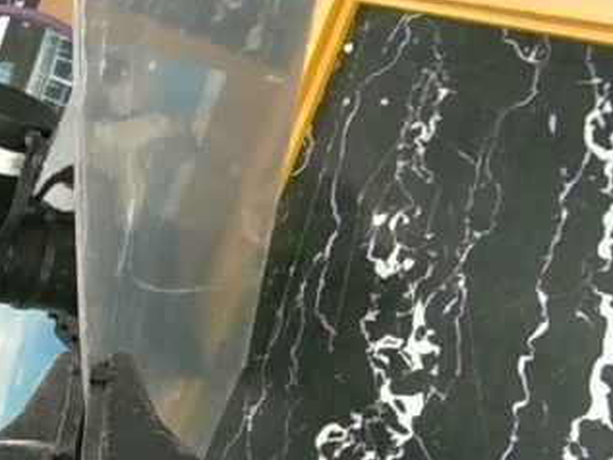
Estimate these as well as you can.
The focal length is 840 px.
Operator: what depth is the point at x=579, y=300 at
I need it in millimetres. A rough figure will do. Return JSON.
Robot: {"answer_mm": 460}
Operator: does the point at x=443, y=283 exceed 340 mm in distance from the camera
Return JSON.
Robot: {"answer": true}
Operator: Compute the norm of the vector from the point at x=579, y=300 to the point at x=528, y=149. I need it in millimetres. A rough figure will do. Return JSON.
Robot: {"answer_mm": 86}
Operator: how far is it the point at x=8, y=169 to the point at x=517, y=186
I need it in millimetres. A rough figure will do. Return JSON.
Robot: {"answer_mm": 273}
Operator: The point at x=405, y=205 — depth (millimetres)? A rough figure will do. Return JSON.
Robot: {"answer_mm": 520}
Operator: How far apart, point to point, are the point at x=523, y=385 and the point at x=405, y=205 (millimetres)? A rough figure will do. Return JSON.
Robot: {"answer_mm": 123}
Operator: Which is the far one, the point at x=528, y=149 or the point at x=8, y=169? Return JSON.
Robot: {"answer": "point at x=528, y=149"}
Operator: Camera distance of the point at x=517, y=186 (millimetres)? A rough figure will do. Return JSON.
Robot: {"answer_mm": 488}
